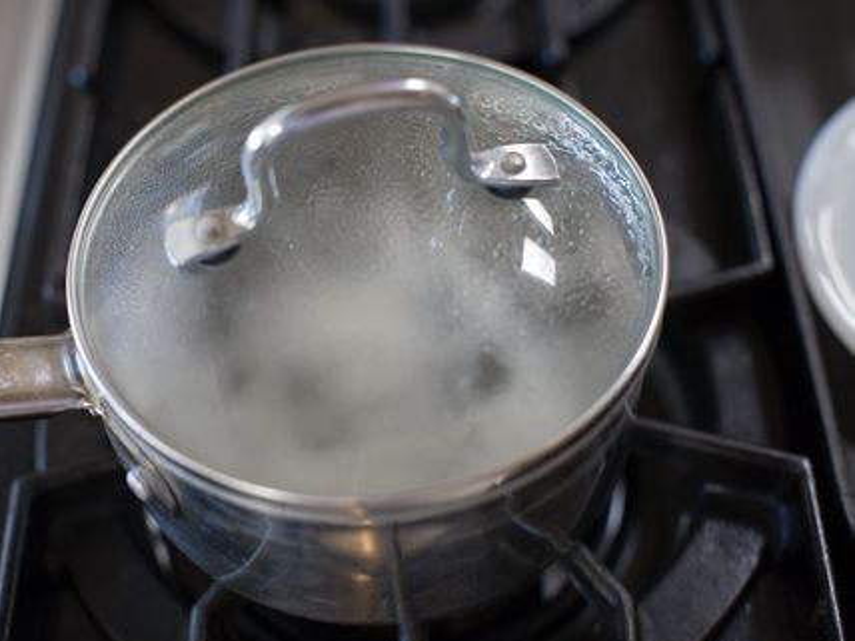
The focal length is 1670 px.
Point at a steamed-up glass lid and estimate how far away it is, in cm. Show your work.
Location: (366, 272)
Opposite edges: (70, 300), (662, 248)
Apparent span = √((662 − 70)² + (300 − 248)²) = 594 px
Real span ≈ 18.5 cm
Depth = focal length × real span ÷ apparent span = 1670 × 18.5 ÷ 594 = 52.0 cm
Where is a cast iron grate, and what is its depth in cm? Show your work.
Location: (618, 614)
Opposite edges: (0, 596), (828, 566)
Apparent span = √((828 − 0)² + (596 − 566)²) = 829 px
Real span ≈ 26.9 cm
Depth = focal length × real span ÷ apparent span = 1670 × 26.9 ÷ 829 = 54.2 cm
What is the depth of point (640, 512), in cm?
57.1
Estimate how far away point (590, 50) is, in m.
0.691
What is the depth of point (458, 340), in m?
0.534
